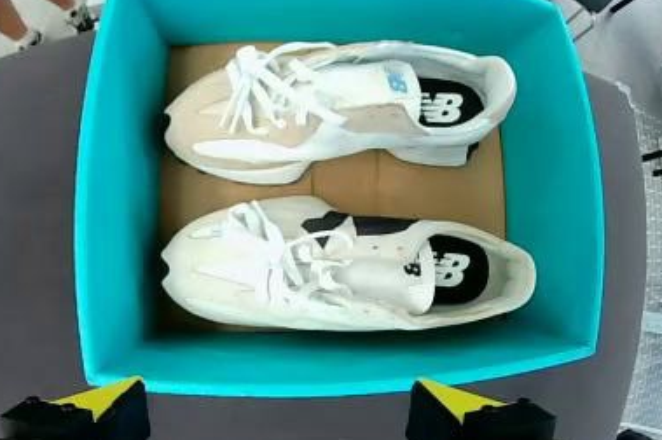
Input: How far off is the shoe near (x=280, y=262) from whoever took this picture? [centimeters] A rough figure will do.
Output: ~24 centimeters.
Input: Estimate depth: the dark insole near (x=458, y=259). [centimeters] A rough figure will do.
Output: ~29 centimeters.
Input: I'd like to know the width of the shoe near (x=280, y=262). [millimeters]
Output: ~80 millimeters.
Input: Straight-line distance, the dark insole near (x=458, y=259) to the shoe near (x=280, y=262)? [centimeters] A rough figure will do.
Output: ~16 centimeters.
